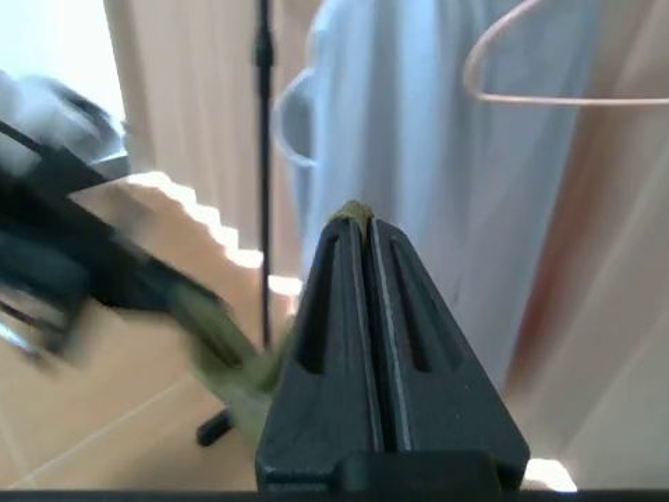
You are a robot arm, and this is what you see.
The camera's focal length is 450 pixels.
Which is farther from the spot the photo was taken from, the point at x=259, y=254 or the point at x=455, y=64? The point at x=259, y=254 is the more distant one.
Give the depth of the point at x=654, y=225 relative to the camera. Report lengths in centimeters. 60.0 cm.
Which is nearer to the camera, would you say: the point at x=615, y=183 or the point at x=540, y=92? The point at x=540, y=92 is nearer the lens.
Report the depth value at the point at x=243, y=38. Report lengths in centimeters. Around 92.7 cm.
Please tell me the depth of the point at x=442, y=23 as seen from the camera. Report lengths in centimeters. 36.0 cm, roughly.
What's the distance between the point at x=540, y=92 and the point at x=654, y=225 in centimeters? Looks like 31.1 cm.
